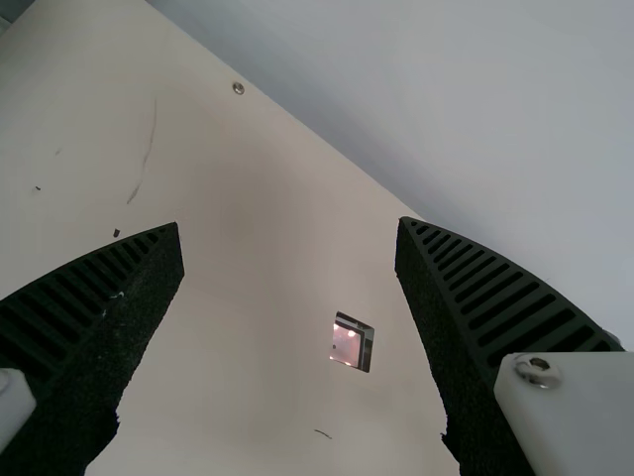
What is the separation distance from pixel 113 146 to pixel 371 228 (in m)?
0.305

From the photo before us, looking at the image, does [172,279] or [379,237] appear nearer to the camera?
[172,279]

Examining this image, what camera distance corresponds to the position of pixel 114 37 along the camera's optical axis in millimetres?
331

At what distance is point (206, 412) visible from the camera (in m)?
0.302

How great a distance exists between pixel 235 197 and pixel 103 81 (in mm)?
145

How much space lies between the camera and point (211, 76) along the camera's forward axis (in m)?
0.388

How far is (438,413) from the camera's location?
0.482 meters

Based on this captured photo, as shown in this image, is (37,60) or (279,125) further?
(279,125)

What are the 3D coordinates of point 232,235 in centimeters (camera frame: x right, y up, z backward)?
(-7.9, -0.3, -35.9)

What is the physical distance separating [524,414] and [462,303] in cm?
3.0

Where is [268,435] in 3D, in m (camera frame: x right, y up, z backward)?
(-0.042, -0.176, -0.331)

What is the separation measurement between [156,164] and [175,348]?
15.4cm

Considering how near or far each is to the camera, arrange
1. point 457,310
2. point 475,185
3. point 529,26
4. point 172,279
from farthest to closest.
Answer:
point 475,185 > point 529,26 > point 172,279 > point 457,310

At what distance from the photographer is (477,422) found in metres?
0.072

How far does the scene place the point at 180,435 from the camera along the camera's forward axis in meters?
0.286

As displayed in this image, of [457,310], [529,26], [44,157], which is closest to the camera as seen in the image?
[457,310]

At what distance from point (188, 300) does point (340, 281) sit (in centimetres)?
17.7

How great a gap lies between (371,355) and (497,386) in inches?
15.29

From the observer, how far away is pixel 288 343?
369 mm

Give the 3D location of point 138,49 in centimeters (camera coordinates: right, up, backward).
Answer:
(-16.0, 16.4, -34.3)

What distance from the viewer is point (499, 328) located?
79 mm

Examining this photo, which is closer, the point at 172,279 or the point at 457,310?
the point at 457,310

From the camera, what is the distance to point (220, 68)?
398 millimetres
